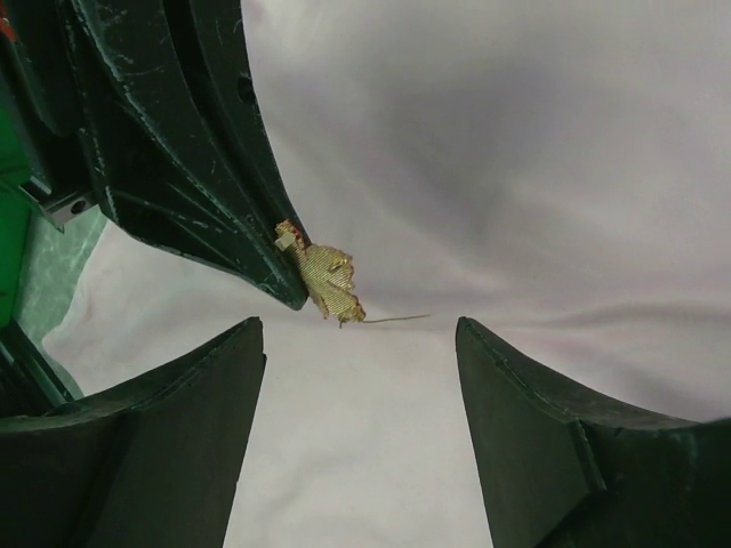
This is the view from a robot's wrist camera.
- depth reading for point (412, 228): 26 cm
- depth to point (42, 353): 50 cm
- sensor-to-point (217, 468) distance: 11 cm
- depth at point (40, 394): 50 cm
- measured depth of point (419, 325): 25 cm
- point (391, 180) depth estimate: 26 cm
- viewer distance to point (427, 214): 25 cm
